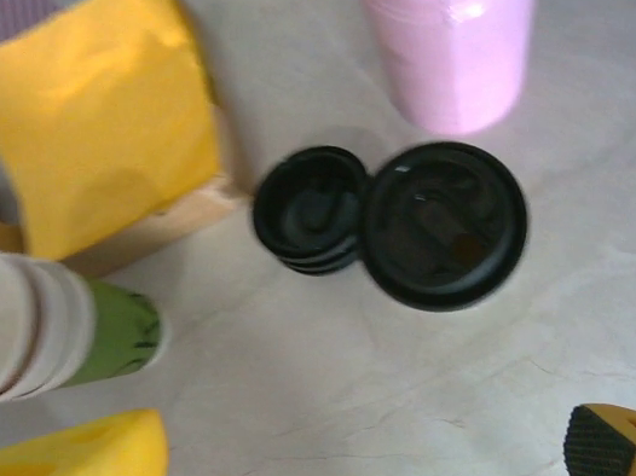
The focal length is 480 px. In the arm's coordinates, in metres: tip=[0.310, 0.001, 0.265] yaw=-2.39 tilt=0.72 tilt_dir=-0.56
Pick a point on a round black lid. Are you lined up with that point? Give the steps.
Round black lid: pixel (444, 224)
Where the gripper would land if lowered vertically: (444, 384)
Error right in the picture ≈ 0.011 m
Error up in the picture ≈ 0.080 m
Picture right, in the arm's axes = (cos(yaw), sin(yaw)) = (cos(-2.39), sin(-2.39)) = (-0.731, -0.683)
Picture up, in the arm's axes = (-sin(yaw), cos(yaw)) = (0.683, -0.731)
Move = error right × picture right + error up × picture up = 0.011 × (-0.731, -0.683) + 0.080 × (0.683, -0.731) = (0.047, -0.066) m
Goal = tip + move = (0.310, 0.001) + (0.047, -0.066) = (0.357, -0.065) m
Distance to move = √(0.047² + (-0.066)²) = 0.081 m
Lined up (within 0.02 m)? 0.081 ≥ 0.02, so no
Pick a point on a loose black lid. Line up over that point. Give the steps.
Loose black lid: pixel (310, 208)
Where the gripper would land if lowered vertically: (444, 384)
Error right in the picture ≈ -0.089 m
Error up in the picture ≈ 0.126 m
Picture right, in the arm's axes = (cos(yaw), sin(yaw)) = (cos(-2.39), sin(-2.39)) = (-0.731, -0.683)
Picture up, in the arm's axes = (-sin(yaw), cos(yaw)) = (0.683, -0.731)
Move = error right × picture right + error up × picture up = -0.089 × (-0.731, -0.683) + 0.126 × (0.683, -0.731) = (0.151, -0.031) m
Goal = tip + move = (0.310, 0.001) + (0.151, -0.031) = (0.461, -0.030) m
Distance to move = √(0.151² + (-0.031)²) = 0.154 m
Already lined up (within 0.02 m)? 0.154 ≥ 0.02, so no
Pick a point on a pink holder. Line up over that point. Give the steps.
Pink holder: pixel (450, 41)
Where the gripper would land if lowered vertically: (444, 384)
Error right in the picture ≈ 0.019 m
Error up in the picture ≈ 0.178 m
Picture right, in the arm's axes = (cos(yaw), sin(yaw)) = (cos(-2.39), sin(-2.39)) = (-0.731, -0.683)
Picture up, in the arm's axes = (-sin(yaw), cos(yaw)) = (0.683, -0.731)
Move = error right × picture right + error up × picture up = 0.019 × (-0.731, -0.683) + 0.178 × (0.683, -0.731) = (0.108, -0.143) m
Goal = tip + move = (0.310, 0.001) + (0.108, -0.143) = (0.418, -0.142) m
Distance to move = √(0.108² + (-0.143)²) = 0.179 m
Already lined up (within 0.02 m)? 0.179 ≥ 0.02, so no
